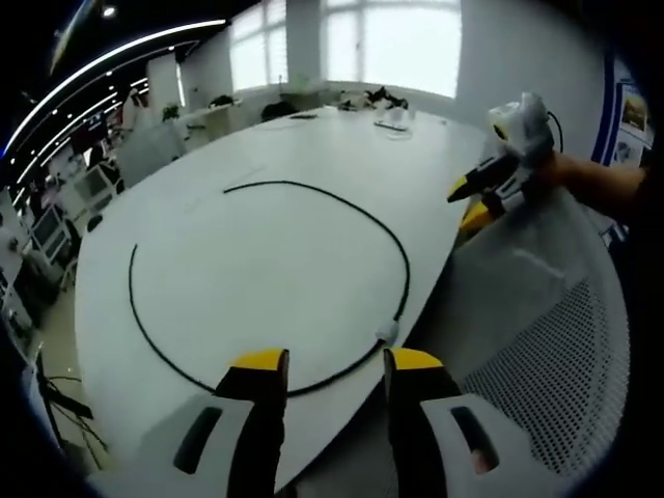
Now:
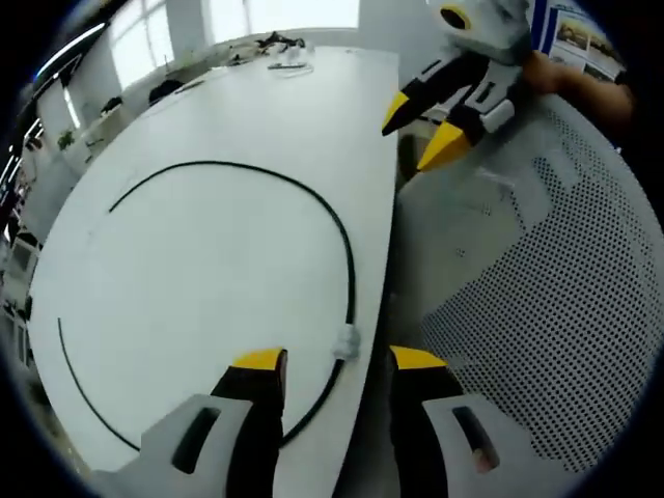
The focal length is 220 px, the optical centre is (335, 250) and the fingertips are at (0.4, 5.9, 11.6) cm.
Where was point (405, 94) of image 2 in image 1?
[466, 178]
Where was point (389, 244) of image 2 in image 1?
[437, 280]
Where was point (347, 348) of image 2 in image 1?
[389, 333]
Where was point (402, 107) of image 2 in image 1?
[462, 186]
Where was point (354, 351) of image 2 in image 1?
[393, 337]
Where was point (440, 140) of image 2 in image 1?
[474, 212]
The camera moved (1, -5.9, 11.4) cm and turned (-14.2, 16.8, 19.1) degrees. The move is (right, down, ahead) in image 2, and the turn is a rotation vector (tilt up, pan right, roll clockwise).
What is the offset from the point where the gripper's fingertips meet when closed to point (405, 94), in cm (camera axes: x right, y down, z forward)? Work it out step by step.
Same point in image 1: (466, 178)
Lens distortion: too large to triangulate
Depth: about 16.1 cm
Right of the camera: about 6.6 cm
Down from the camera: about -14.7 cm
Offset = (right, down, depth) - fingertips = (6.6, -14.7, 16.1) - (0.4, 5.9, 11.6) = (6.2, -20.6, 4.5) cm
Between the fingers? no
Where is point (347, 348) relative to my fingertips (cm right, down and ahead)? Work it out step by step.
Same point in image 1: (389, 333)
Lens distortion: small
Without the rotation = (389, 333) rotated by (14.2, -16.8, -19.1) degrees = (337, 264)
Shift in y = 264 - 348 = -84 px
Pixels from centre = 264 - 250 = 14 px
Depth = (focal length * move down - pixels from centre * move ahead) / shift = (220 * (-5.9) - 14 * 11.4) / (-84) = (-1298 - 159.6) / (-84) = -1457.6 / (-84) = 17.4 cm
Right of the camera: about 1.0 cm
Down from the camera: about 8.3 cm
Offset = (right, down, depth) - fingertips = (1.0, 8.3, 17.4) - (0.4, 5.9, 11.6) = (0.6, 2.4, 5.8) cm
Between the fingers? no
